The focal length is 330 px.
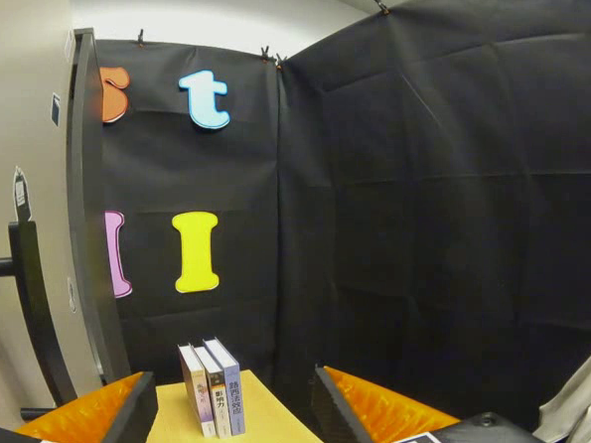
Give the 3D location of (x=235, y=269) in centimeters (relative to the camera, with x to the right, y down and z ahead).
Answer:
(-19.5, 18.2, 103.3)

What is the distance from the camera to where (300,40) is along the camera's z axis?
4.245 feet

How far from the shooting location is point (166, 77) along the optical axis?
0.91 meters

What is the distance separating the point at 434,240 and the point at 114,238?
0.85 m

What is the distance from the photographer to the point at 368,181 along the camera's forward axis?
33.84 inches

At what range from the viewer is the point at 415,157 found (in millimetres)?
742

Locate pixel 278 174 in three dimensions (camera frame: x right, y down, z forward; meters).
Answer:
(-0.057, -0.193, 1.142)

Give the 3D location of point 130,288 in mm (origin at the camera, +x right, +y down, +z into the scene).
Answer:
(-481, 227, 833)

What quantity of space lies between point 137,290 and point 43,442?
2.970ft

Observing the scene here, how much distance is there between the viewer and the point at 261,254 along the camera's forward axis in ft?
3.57

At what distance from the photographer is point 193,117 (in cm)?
95.9

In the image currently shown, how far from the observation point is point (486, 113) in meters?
0.59

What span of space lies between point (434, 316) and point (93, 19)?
1.53 m

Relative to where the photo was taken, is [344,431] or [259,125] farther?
[259,125]

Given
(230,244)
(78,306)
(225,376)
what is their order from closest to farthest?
(78,306), (225,376), (230,244)

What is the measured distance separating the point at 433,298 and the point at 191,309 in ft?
2.35

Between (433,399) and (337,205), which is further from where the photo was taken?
(337,205)

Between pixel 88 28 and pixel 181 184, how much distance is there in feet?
2.12

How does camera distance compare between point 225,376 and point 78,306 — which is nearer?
point 78,306

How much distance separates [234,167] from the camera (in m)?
1.04

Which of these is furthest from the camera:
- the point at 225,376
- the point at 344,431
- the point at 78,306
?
the point at 225,376

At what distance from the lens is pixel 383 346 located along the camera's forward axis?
0.78 m

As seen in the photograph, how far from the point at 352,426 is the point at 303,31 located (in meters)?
1.67
